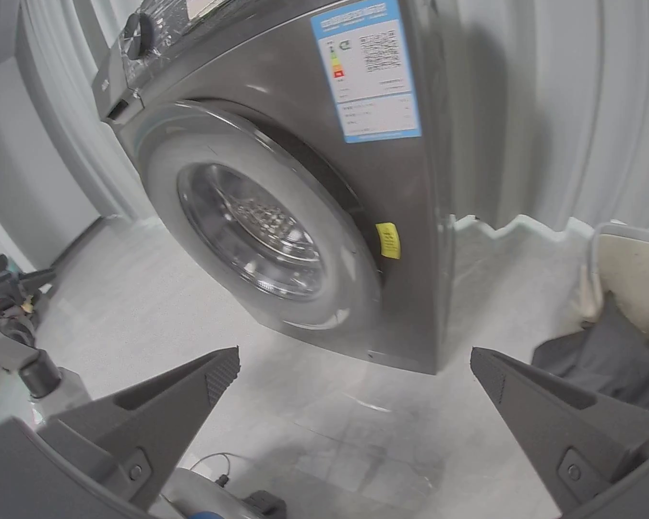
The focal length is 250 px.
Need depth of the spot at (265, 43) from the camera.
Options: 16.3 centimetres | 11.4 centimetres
16.3 centimetres

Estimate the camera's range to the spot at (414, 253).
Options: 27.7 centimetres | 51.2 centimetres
27.7 centimetres

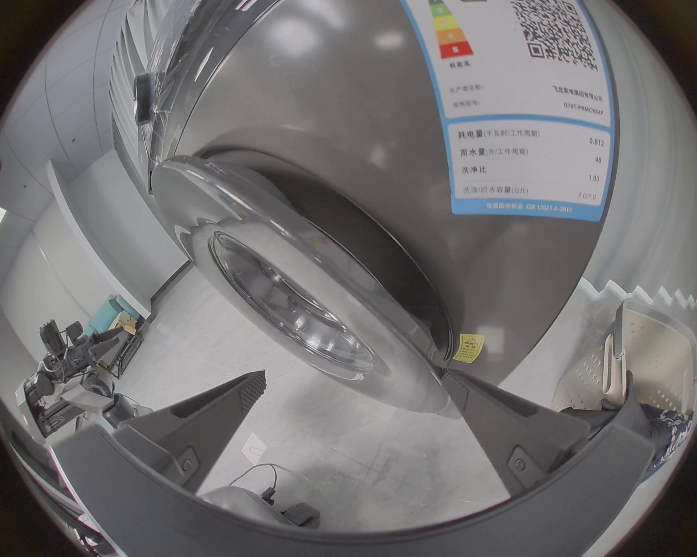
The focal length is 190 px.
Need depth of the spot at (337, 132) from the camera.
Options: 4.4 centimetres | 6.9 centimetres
6.9 centimetres

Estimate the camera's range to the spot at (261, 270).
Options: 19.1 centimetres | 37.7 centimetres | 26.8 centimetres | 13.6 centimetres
37.7 centimetres

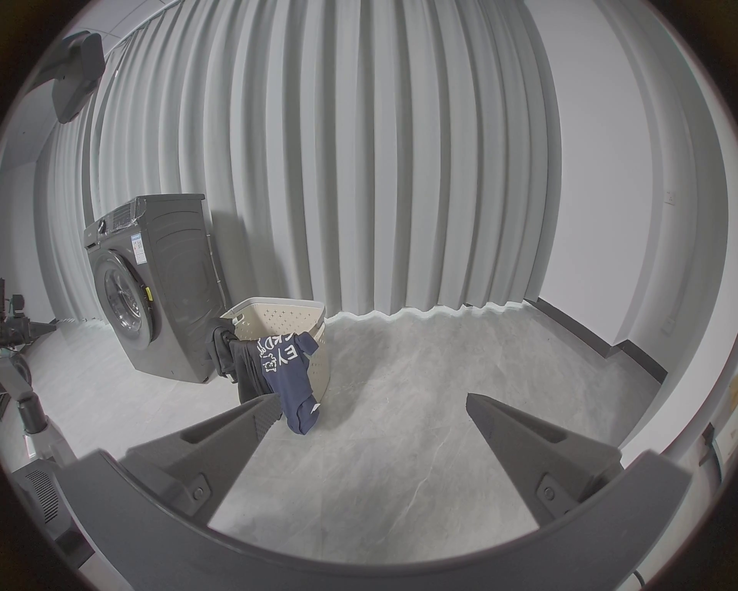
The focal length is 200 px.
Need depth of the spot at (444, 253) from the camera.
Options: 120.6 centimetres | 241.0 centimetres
120.6 centimetres

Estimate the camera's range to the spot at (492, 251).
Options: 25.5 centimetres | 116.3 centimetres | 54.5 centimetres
116.3 centimetres

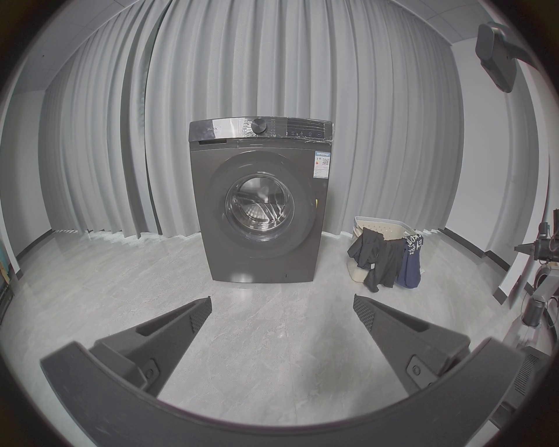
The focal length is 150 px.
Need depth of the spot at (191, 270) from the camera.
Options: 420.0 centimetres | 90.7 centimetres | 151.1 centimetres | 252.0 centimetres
90.7 centimetres

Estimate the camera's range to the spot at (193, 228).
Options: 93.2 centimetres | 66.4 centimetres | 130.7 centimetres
130.7 centimetres

